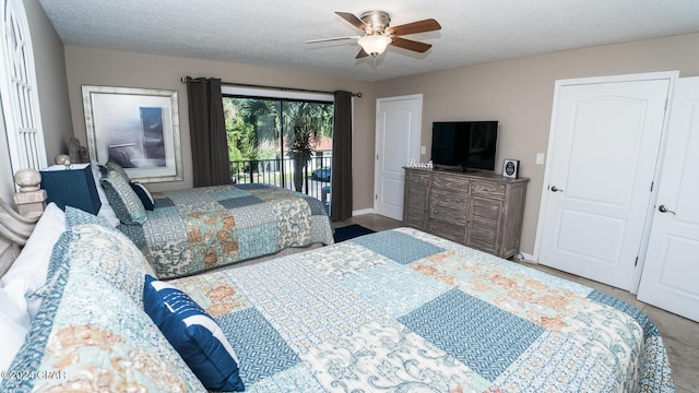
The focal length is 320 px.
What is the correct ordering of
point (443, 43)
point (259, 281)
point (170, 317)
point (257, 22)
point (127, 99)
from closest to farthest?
point (170, 317)
point (259, 281)
point (257, 22)
point (443, 43)
point (127, 99)

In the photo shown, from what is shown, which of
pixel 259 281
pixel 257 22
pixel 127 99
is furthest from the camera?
pixel 127 99

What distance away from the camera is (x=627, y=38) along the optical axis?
9.57 feet

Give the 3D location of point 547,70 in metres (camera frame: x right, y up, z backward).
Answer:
(2.19, 1.39, -3.56)

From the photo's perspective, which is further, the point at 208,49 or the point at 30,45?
the point at 208,49

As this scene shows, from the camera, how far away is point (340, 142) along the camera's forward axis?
5414 mm

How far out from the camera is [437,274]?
179 cm

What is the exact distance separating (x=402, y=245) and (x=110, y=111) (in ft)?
12.4

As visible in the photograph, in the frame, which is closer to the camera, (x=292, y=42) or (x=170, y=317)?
(x=170, y=317)

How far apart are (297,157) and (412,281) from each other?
4.00 m

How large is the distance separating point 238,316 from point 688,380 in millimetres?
2831

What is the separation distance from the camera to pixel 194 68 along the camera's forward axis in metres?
4.14

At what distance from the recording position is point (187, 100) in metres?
4.18

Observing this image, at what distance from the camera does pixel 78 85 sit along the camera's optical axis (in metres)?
3.59

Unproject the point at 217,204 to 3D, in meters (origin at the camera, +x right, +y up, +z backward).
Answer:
(-1.33, -0.08, -3.25)

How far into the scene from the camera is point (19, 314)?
82 cm

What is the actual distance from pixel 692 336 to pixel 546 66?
280 cm

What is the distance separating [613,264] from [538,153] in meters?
1.37

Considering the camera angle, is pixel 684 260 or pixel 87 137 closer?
pixel 684 260

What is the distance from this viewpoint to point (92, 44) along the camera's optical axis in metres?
3.42

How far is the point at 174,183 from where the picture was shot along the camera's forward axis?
4.27 m

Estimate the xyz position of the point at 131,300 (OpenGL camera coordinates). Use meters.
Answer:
(-0.60, -0.29, -0.89)

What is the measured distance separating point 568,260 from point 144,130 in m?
5.23
